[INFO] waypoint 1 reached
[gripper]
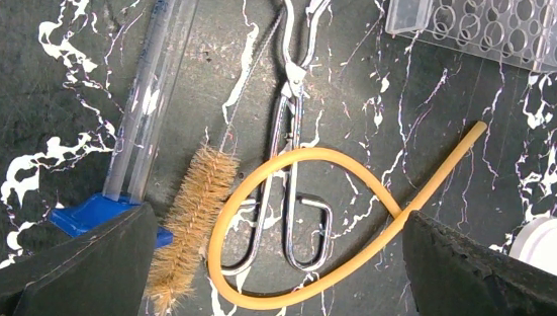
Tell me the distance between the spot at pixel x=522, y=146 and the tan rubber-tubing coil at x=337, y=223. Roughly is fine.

~16cm

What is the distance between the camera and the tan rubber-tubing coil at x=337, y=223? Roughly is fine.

~28cm

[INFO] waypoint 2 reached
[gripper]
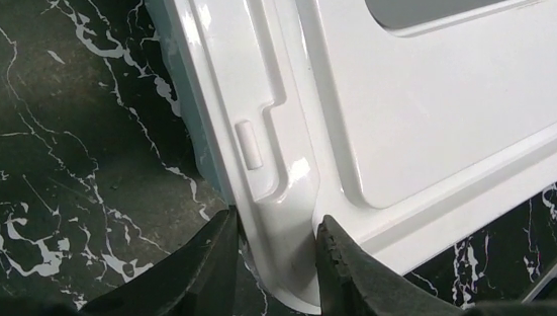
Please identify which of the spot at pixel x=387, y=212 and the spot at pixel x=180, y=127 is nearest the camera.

The spot at pixel x=387, y=212

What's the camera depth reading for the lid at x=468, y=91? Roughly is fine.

~18cm

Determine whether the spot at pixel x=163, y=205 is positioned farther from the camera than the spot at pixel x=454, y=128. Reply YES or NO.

YES

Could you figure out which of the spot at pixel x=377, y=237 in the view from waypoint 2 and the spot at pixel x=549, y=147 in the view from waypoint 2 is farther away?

The spot at pixel x=549, y=147 in the view from waypoint 2

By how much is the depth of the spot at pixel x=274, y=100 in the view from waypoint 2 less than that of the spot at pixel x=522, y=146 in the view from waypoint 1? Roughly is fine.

19cm

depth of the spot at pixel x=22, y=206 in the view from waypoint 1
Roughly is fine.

~22cm

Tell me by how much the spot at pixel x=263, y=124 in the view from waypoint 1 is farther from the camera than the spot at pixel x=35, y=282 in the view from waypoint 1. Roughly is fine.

~17cm

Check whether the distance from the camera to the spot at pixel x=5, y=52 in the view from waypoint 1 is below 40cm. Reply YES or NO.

YES

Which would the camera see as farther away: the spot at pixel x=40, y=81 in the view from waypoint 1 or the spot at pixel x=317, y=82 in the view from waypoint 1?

The spot at pixel x=317, y=82 in the view from waypoint 1

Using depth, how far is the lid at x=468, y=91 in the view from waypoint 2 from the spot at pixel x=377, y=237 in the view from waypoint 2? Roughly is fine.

~7cm

